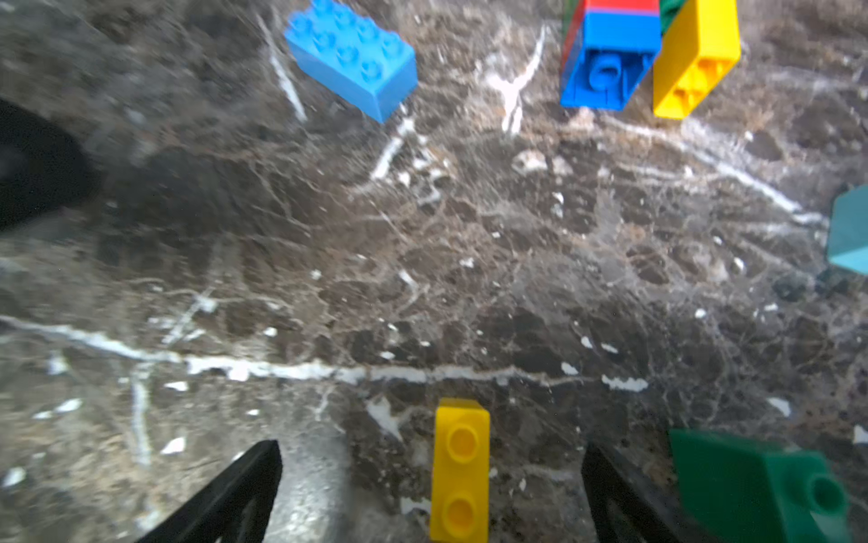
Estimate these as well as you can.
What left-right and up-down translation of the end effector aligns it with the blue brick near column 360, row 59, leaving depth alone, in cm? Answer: left by 3.6; up by 11.1
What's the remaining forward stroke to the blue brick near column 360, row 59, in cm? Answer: 11.8
